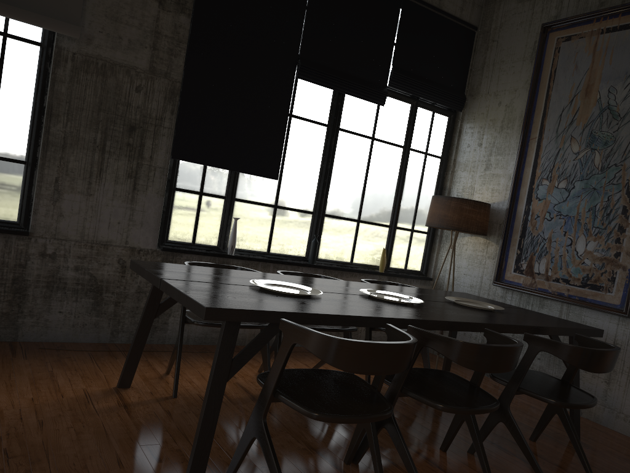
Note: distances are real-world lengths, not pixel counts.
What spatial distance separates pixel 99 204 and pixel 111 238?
332mm

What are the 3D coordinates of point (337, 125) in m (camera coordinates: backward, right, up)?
(-6.43, 0.26, 1.51)

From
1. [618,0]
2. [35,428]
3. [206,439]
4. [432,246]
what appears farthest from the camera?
[432,246]

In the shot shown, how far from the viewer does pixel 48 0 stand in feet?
15.2

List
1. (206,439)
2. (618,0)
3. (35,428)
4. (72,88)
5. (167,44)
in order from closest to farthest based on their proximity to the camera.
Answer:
(206,439) → (35,428) → (72,88) → (167,44) → (618,0)

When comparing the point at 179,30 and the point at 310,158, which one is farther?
the point at 310,158

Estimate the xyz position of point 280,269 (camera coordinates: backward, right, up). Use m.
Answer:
(-6.24, -0.39, -0.18)

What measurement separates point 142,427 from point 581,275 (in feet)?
14.8

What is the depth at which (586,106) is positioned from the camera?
19.1 feet

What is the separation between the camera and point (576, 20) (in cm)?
599

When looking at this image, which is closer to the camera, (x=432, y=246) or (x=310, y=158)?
(x=310, y=158)

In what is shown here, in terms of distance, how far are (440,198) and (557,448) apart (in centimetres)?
307

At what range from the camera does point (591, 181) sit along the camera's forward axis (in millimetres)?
5691

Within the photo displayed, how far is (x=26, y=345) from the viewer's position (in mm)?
4842

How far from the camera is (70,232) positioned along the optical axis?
16.5 feet

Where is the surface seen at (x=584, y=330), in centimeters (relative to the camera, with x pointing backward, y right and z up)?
(-462, 229, -65)

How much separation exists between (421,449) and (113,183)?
360cm

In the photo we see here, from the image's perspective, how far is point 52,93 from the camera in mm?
4781

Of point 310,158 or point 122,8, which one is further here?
point 310,158

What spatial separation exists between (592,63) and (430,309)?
361cm

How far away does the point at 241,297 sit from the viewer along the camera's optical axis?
328cm

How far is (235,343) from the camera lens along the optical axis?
301 centimetres

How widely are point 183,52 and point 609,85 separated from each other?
434cm
